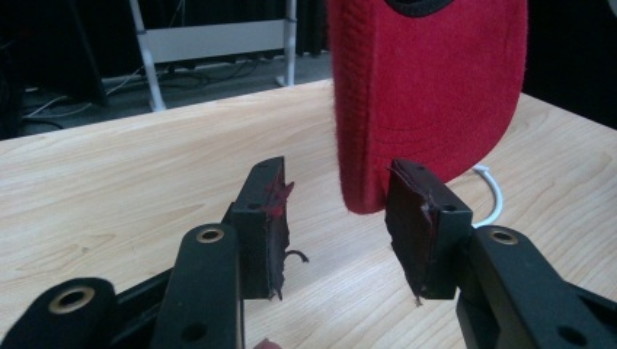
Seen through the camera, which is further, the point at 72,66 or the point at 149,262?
the point at 72,66

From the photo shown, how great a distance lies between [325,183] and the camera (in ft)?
1.042

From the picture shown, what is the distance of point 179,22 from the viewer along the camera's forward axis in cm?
169.3

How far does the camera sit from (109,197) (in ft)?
0.924

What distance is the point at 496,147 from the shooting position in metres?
0.398

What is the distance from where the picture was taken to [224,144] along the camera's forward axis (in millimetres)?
361

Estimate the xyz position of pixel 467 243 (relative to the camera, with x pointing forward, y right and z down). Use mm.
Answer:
(74, 38, 16)

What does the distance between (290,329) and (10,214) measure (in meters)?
0.250

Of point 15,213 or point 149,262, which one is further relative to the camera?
point 15,213

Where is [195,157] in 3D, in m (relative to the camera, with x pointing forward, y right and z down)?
(0.337, -0.120, -0.018)

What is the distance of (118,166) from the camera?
1.037ft

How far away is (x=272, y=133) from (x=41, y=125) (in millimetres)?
1572

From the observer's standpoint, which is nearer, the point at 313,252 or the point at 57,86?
the point at 313,252

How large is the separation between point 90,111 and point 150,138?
1.535 m

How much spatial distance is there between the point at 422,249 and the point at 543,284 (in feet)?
0.088

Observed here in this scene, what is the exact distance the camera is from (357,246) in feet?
0.847

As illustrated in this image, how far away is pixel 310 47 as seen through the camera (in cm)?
239.8
